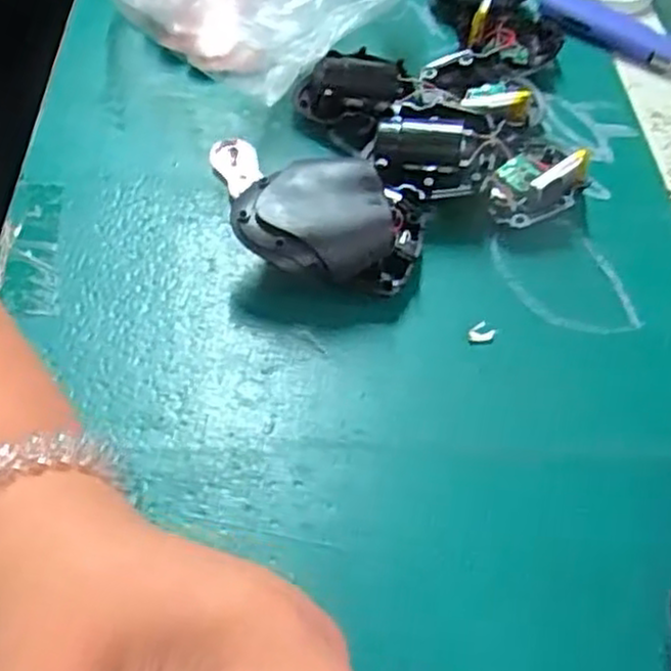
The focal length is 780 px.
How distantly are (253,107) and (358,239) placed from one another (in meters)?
0.117

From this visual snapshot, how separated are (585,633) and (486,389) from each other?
0.089 m

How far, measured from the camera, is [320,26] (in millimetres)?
374

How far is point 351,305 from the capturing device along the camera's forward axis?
1.022 ft

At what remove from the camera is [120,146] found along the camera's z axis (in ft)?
1.181

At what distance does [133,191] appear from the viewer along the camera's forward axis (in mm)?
339

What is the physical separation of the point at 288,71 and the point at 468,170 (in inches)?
4.51

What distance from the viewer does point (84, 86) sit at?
381 millimetres

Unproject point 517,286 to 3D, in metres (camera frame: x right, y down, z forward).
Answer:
(0.075, -0.021, 0.329)

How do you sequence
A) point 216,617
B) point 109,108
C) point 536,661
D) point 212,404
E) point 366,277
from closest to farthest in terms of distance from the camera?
point 216,617
point 536,661
point 212,404
point 366,277
point 109,108

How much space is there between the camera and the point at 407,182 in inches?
13.09

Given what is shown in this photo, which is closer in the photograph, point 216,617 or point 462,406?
point 216,617

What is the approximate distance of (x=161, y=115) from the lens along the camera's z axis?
0.376 meters

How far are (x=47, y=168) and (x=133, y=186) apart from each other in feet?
0.138

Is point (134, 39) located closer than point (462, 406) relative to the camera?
No

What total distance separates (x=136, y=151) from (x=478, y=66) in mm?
177

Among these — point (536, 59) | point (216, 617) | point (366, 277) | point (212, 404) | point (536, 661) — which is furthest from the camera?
point (536, 59)

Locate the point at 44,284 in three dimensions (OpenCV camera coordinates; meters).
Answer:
(-0.116, -0.020, 0.305)

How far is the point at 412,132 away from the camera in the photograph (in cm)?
34.1

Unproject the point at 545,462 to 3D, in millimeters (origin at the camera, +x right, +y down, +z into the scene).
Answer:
(73, 44, 282)

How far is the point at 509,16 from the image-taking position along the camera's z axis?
1.438 ft

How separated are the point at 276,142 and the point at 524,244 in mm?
129

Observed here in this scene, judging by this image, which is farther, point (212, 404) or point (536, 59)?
point (536, 59)
